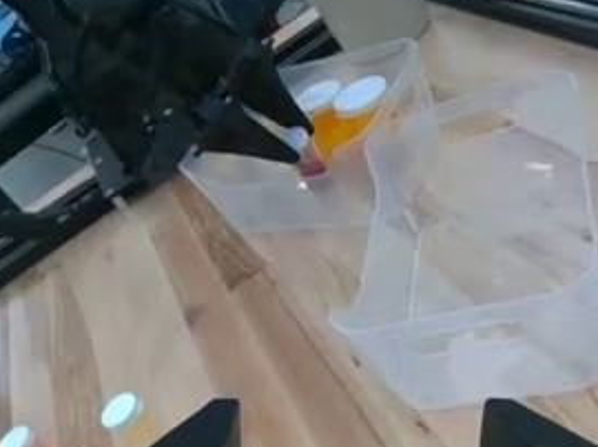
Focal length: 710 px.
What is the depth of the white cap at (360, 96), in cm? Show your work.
True size ≈ 4.5 cm
Opposite edges: (335, 109), (387, 83)
Apparent size = √((387 - 335)² + (109 - 83)²) = 58 px
Depth = focal length · true size / apparent size = 710 · 4.5 / 58 = 55.1 cm
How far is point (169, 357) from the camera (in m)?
0.575
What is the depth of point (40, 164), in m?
1.094
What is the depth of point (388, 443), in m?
0.410
